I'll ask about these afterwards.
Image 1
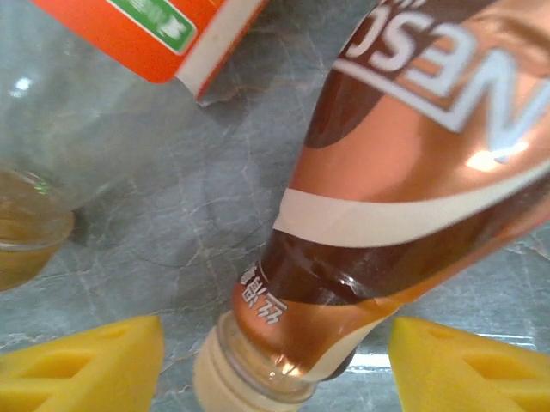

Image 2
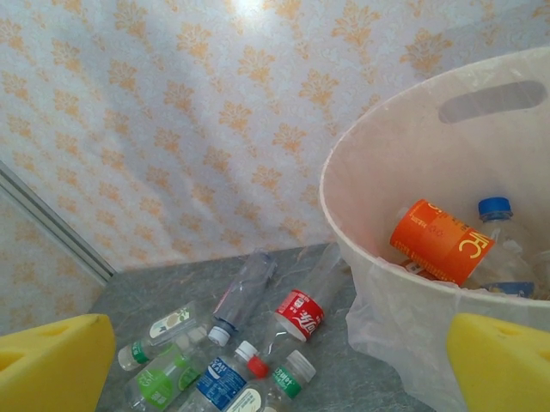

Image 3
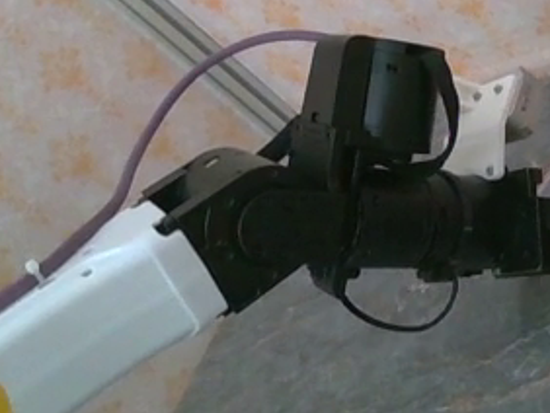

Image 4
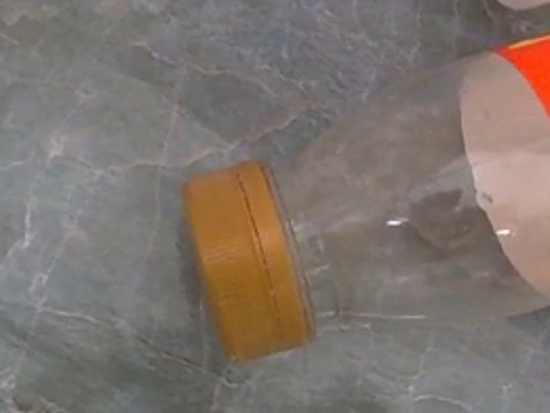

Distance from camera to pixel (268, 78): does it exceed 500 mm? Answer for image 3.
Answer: yep
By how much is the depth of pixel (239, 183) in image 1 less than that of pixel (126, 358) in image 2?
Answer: 460 mm
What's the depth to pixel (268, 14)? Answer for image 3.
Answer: about 820 mm
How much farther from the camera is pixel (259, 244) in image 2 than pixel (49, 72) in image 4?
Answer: 512 mm
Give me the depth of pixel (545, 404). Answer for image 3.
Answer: about 472 mm
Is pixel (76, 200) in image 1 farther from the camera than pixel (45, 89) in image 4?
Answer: nope
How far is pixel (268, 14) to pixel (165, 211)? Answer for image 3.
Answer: about 489 mm
